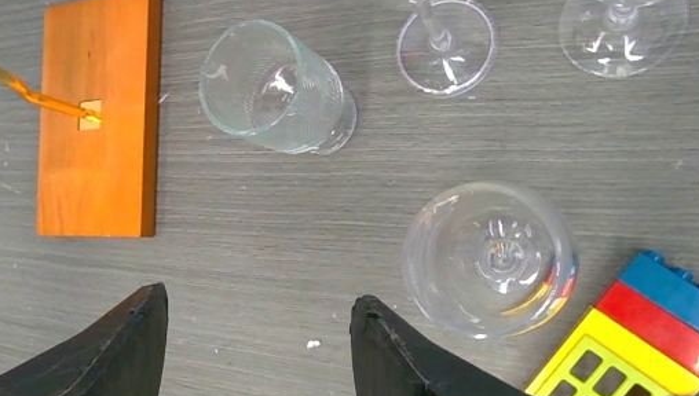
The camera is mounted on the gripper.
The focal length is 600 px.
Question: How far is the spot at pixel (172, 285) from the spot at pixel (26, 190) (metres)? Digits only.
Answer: 0.194

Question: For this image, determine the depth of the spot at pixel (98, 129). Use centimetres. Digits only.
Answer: 49.2

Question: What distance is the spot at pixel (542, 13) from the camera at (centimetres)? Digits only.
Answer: 40.6

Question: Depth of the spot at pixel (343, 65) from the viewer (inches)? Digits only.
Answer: 17.6

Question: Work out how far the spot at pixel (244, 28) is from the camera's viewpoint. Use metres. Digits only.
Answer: 0.345

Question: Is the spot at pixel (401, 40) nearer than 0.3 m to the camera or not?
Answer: No.

